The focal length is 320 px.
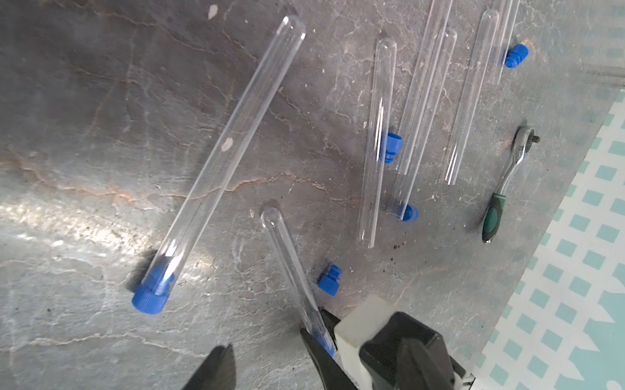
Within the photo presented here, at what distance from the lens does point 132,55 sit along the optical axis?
13.0 centimetres

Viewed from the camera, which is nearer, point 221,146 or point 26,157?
point 26,157

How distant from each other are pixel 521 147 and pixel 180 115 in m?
0.421

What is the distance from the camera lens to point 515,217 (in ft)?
1.754

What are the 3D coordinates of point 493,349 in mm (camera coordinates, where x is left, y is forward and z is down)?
(-404, 739, 324)

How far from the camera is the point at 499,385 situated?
0.715 m

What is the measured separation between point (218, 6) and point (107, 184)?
0.293 feet

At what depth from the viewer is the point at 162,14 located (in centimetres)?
13.2

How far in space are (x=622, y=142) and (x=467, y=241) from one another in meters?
0.583

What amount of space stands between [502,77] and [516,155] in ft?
0.392

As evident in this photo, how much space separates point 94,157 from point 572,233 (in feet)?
2.914

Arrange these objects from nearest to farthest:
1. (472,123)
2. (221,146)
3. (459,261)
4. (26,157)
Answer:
(26,157), (221,146), (472,123), (459,261)

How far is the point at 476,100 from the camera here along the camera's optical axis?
12.69 inches

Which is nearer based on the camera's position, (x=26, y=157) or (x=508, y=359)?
(x=26, y=157)

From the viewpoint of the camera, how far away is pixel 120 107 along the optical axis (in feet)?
0.440

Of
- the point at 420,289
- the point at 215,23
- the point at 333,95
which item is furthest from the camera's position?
the point at 420,289

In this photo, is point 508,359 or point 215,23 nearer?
point 215,23

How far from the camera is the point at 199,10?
14.0 cm

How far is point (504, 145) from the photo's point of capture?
1.333ft

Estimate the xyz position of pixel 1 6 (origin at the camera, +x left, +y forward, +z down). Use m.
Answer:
(0.102, 0.103, -0.058)

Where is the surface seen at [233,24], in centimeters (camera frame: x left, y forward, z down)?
(3.8, 15.1, -7.6)

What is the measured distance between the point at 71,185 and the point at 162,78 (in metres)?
0.056

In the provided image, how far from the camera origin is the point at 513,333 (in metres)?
0.726
